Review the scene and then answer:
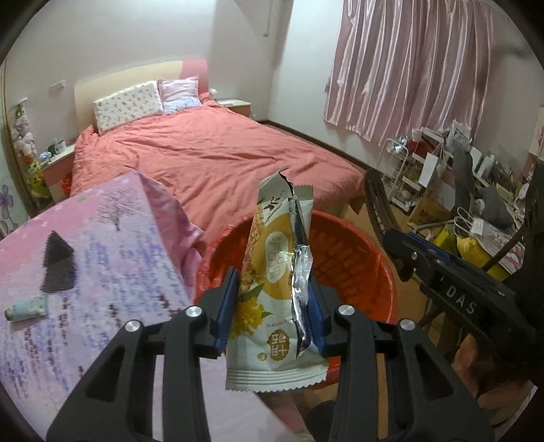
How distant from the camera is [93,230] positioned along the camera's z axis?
254mm

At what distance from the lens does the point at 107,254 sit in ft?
0.747

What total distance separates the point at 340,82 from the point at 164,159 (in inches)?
81.35

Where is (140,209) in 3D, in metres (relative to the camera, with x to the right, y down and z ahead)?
(-0.218, -0.021, 0.304)

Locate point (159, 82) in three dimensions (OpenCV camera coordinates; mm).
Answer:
(-1114, -1405, 1532)

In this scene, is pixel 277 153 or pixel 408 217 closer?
pixel 277 153

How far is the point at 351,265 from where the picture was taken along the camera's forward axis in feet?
1.140

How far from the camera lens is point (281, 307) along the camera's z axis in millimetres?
93

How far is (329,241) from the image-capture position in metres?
0.368

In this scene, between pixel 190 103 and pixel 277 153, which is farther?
pixel 190 103

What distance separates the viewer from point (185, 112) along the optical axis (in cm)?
166.5

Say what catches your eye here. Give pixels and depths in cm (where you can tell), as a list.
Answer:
- red bin (354, 258): 34.0 cm
- pink patterned cloth (102, 245): 23.7 cm
- chair (476, 190)
- torn white-and-yellow snack wrapper (272, 279): 10.2 cm
- red cover (211, 156): 103.6 cm
- small tube (27, 308)

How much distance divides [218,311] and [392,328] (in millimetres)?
72

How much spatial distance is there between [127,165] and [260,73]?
241.9cm

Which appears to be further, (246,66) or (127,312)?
(246,66)

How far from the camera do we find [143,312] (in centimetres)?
18.4

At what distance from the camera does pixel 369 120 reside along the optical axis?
1889 millimetres

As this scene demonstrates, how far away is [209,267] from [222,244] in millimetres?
45
